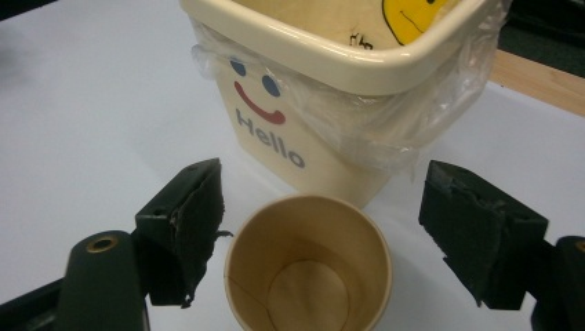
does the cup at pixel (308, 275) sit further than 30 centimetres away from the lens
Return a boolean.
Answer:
False
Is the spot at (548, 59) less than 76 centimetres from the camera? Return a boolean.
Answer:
False
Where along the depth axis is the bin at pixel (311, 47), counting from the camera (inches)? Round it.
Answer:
The bin at pixel (311, 47) sits about 5 inches away.
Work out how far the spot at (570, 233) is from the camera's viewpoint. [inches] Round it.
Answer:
The camera is 9 inches from the spot at (570, 233).
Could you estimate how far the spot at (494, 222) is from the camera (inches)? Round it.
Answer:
Its depth is about 3 inches.
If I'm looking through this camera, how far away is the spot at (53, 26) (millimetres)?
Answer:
Approximately 425 millimetres.
